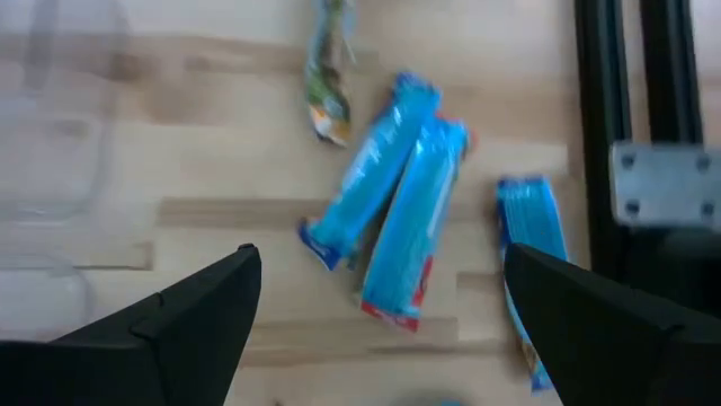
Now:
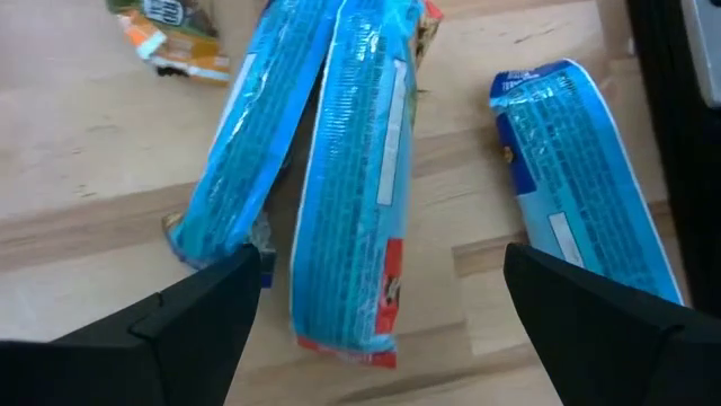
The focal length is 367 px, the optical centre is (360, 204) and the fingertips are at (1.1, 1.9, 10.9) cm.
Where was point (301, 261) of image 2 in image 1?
[378, 257]
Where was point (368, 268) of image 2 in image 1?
[415, 267]
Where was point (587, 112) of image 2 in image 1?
[546, 209]
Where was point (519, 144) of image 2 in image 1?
[507, 219]
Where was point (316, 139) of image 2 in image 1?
[398, 193]
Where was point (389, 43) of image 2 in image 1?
[448, 152]
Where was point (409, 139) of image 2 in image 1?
[448, 203]
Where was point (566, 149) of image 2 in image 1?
[532, 227]
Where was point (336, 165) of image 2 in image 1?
[408, 208]
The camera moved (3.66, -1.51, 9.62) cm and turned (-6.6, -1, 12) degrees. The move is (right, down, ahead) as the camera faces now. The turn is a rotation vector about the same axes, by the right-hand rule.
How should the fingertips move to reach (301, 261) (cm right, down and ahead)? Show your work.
Same point in image 1: (378, 257)
Lens distortion: small
With the camera's turn undone = (378, 257) rotated by (6.6, 1, -12) degrees = (390, 209)
Disparity in x = 390 - 301 = 89 px
Pixels from centre = 390 - 360 = 30 px
Depth = (focal length * move right - pixels from centre * move ahead) / disparity = (367 * 3.66 - 30 * 9.62) / 89 = (1343.22 - 288.6) / 89 = 1054.62 / 89 = 11.8 cm
Right of the camera = (x - centre x) * depth / focal length = (301 - 360) * 11.8 / 367 = -1.9 cm
Down from the camera = (y - centre y) * depth / focal length = (261 - 204) * 11.8 / 367 = 1.8 cm
From the fingertips = (right, down, depth) - fingertips = (-1.9, 1.8, 11.8) - (1.1, 1.9, 10.9) = (-3.0, -0.1, 0.9) cm
Between the fingers? maybe
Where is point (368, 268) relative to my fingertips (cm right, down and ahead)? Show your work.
Same point in image 1: (415, 267)
Lens distortion: small
With the camera's turn undone = (415, 267) rotated by (6.6, 1, -12) degrees = (428, 211)
Disparity in x = 428 - 368 = 60 px
Pixels from centre = 428 - 360 = 68 px
Depth = (focal length * move right - pixels from centre * move ahead) / disparity = (367 * 3.66 - 68 * 9.62) / 60 = (1343.22 - 654.16) / 60 = 689.06 / 60 = 11.5 cm
Right of the camera = (x - centre x) * depth / focal length = (368 - 360) * 11.5 / 367 = 0.3 cm
Down from the camera = (y - centre y) * depth / focal length = (268 - 204) * 11.5 / 367 = 2.0 cm
From the fingertips = (right, down, depth) - fingertips = (0.3, 2.0, 11.5) - (1.1, 1.9, 10.9) = (-0.8, 0.1, 0.6) cm
Between the fingers? yes
